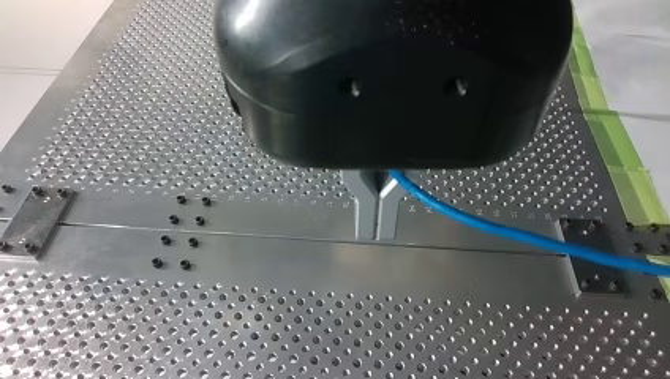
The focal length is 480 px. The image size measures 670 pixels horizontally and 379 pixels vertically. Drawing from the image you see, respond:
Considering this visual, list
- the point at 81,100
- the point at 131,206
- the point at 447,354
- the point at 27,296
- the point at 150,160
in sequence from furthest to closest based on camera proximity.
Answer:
the point at 81,100 → the point at 150,160 → the point at 131,206 → the point at 27,296 → the point at 447,354

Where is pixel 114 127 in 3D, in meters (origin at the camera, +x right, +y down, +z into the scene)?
(-0.309, -0.106, 0.659)

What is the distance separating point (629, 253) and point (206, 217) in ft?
1.58

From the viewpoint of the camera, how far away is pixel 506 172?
61.8cm

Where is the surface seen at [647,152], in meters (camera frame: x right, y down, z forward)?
(0.412, -0.070, 0.648)

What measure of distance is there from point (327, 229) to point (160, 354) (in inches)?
8.47

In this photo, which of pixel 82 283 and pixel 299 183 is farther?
pixel 299 183

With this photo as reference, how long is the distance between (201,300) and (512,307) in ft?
1.04

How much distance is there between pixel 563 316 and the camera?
486 mm

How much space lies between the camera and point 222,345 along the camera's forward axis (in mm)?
463

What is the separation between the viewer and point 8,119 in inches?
26.86

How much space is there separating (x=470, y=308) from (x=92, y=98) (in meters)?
0.59

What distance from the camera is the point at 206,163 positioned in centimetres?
61.7

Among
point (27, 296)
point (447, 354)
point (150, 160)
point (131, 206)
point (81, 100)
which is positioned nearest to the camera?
point (447, 354)

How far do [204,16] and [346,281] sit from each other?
595 mm

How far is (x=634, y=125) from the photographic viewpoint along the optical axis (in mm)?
686

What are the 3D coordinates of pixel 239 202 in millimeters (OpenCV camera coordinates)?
(-121, -2, 575)

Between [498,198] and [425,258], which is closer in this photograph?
[425,258]

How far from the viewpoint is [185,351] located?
456 mm

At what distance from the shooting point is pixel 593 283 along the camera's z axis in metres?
0.51

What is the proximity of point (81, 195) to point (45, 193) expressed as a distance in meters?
0.04

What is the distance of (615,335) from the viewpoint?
474 millimetres

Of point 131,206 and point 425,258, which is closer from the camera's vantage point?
point 425,258
